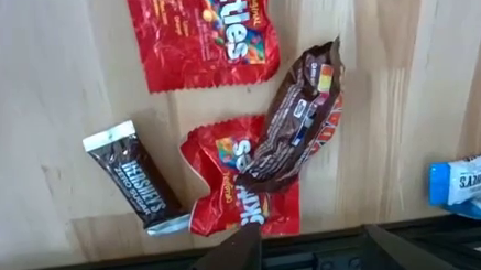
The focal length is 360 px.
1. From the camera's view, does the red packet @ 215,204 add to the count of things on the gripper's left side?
yes
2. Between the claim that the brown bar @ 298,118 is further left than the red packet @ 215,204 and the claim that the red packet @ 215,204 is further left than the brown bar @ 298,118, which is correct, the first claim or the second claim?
the second claim
